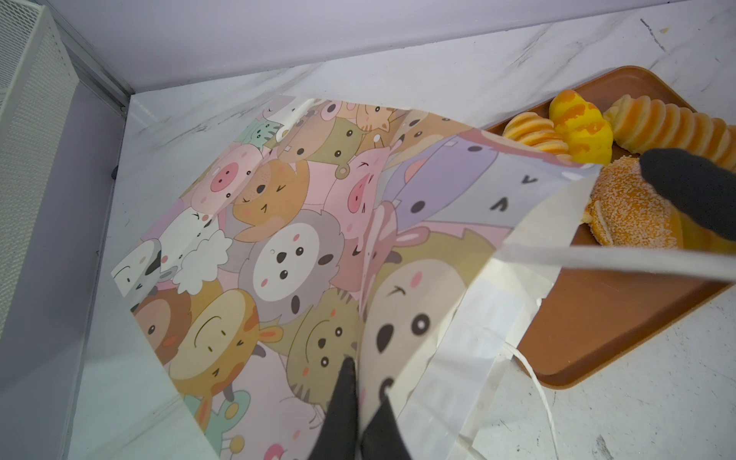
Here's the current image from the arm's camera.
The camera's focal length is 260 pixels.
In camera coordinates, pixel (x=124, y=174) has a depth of 14.3 inches.
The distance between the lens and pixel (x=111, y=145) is 15.4 inches.
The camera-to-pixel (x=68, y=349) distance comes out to 11.3 inches.
